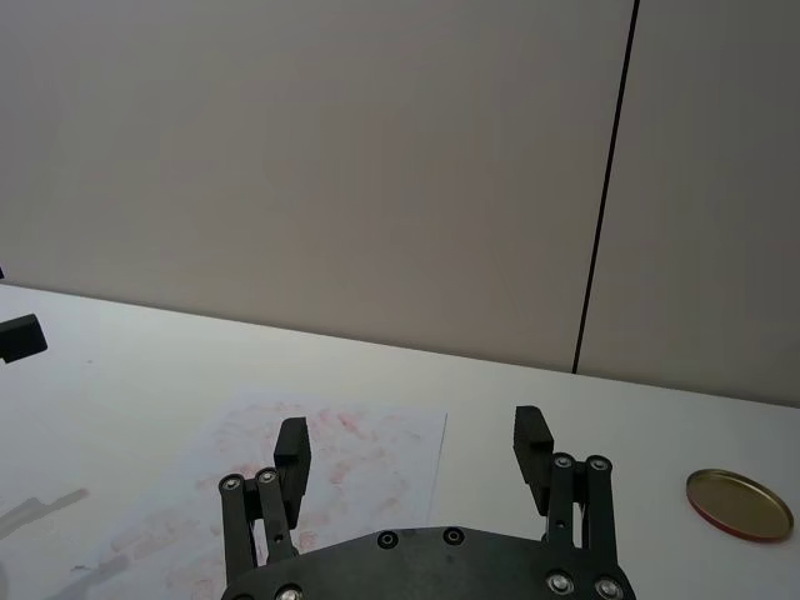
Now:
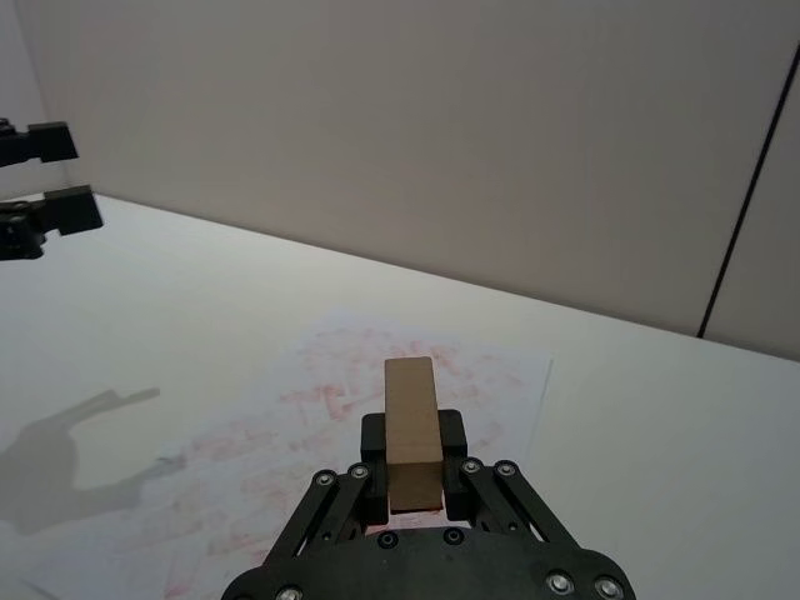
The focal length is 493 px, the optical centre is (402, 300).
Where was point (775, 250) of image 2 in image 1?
[615, 298]
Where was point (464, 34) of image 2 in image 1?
[346, 124]
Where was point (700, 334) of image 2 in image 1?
[574, 370]
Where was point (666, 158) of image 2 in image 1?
[525, 227]
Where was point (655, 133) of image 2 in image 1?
[514, 207]
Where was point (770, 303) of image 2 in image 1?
[617, 341]
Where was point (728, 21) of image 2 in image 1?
[556, 121]
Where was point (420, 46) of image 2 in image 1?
[307, 134]
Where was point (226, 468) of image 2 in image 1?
[150, 565]
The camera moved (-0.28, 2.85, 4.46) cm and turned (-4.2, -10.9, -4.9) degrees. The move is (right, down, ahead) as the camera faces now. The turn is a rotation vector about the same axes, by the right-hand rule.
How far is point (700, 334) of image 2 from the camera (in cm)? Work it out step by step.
Same point in image 1: (574, 370)
Lens distortion: small
Corrected for the turn = (574, 370) rotated by (4.2, 10.9, 4.9) degrees = (680, 358)
Shift in y = 358 - 334 = 24 px
Pixels from centre = 358 - 300 = 58 px
Depth = (focal length · move down - pixels from centre · move ahead) / shift = (493 · 2.85 - 58 · 4.46) / 24 = (1405.05 - 258.68) / 24 = 1146.37 / 24 = 47.8 cm
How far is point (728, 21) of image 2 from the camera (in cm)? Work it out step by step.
Same point in image 1: (556, 121)
Lens distortion: small
Corrected for the turn = (556, 121) rotated by (4.2, 10.9, 4.9) degrees = (693, 81)
Shift in y = 81 - 21 = 60 px
Pixels from centre = 81 - 300 = -219 px
Depth = (focal length · move down - pixels from centre · move ahead) / shift = (493 · 2.85 - (-219) · 4.46) / 60 = (1405.05 - (-976.74)) / 60 = 2381.79 / 60 = 39.7 cm
